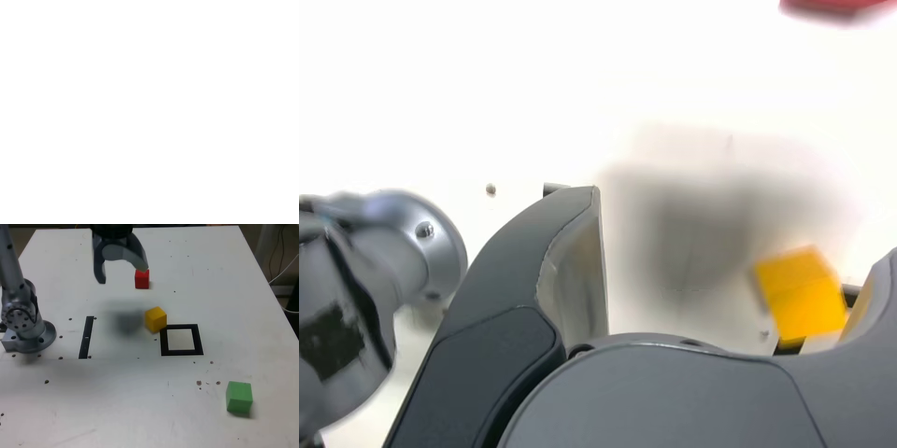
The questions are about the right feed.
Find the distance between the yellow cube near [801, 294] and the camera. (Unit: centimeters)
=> about 21.6 cm
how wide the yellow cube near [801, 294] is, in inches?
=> about 1.7 in
